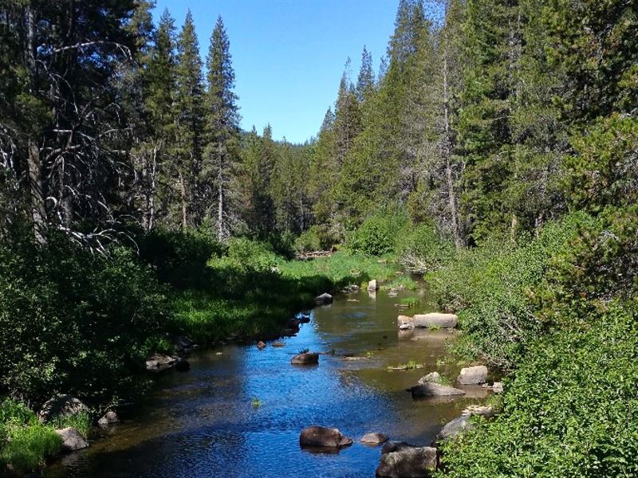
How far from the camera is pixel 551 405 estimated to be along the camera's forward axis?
7863mm

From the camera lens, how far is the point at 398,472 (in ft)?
41.9

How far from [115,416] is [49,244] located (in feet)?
19.3

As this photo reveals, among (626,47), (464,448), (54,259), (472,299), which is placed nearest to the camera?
(464,448)

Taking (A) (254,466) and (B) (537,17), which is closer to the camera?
(A) (254,466)

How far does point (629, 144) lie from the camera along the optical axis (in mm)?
11484

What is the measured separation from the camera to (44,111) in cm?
1773

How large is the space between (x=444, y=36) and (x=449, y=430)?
35223 millimetres

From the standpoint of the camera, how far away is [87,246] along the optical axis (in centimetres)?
2144

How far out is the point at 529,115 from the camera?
2684 centimetres

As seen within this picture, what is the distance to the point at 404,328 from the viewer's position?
28766mm

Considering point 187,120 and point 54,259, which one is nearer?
point 54,259

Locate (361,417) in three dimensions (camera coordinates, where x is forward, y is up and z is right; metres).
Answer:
(16.98, -4.99, 1.19)

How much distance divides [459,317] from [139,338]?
45.1ft

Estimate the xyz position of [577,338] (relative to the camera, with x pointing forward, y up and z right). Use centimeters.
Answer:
(995, -164, 425)

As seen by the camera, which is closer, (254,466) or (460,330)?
(254,466)

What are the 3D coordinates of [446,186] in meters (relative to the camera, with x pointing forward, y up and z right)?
(45.56, 3.92, 9.56)

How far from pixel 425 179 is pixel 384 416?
1312 inches

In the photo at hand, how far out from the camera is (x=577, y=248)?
12.0 m

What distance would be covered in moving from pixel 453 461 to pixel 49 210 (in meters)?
18.4

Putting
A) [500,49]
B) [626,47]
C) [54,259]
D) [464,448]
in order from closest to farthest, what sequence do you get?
[464,448] < [626,47] < [54,259] < [500,49]

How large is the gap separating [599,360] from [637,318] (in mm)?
2237

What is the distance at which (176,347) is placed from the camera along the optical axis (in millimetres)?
25250
